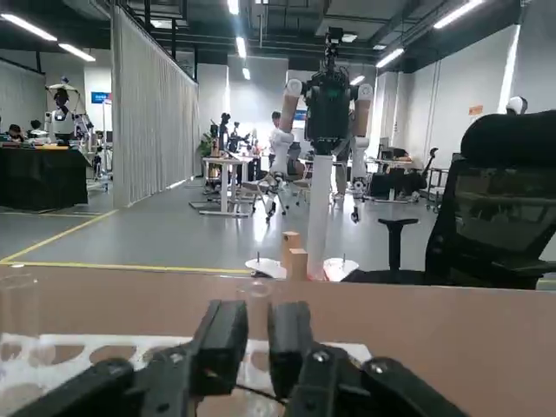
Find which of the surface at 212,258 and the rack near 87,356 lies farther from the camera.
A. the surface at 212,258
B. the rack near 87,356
A
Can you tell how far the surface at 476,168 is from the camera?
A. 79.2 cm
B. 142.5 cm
B
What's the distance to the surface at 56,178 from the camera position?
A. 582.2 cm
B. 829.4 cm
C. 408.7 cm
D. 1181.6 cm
C
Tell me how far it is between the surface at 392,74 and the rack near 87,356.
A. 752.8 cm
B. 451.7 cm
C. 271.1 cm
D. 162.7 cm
A
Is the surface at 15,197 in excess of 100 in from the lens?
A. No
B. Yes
B
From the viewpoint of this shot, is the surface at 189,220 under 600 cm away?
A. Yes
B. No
A
